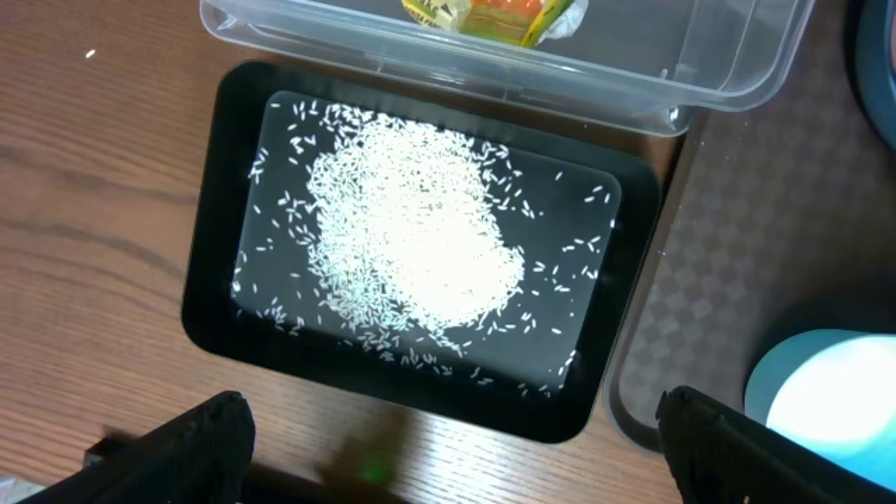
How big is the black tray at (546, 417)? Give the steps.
True span ≈ 28.3 cm
Edge pixels: (200, 198), (625, 308)
Span in the image = sqrt((625 - 200)^2 + (308 - 198)^2) = 439 px
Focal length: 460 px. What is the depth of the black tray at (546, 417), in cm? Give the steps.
Depth = focal length * true span / span in the image = 460 * 28.3 / 439 = 29.7 cm
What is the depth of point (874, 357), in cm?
28.7
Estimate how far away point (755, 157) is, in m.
0.29
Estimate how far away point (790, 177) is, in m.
0.29
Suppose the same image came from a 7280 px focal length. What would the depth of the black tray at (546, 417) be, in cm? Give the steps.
Depth = focal length * true span / span in the image = 7280 * 28.3 / 439 = 469.3 cm
